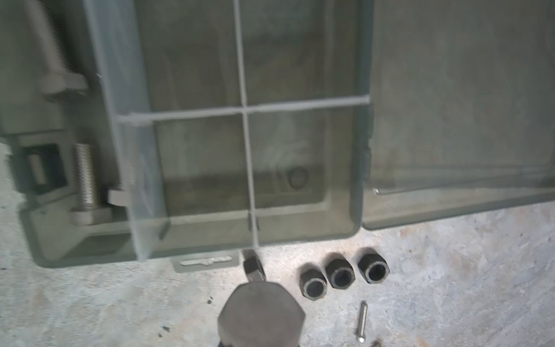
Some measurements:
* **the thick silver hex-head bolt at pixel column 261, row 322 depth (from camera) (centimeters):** 6.9
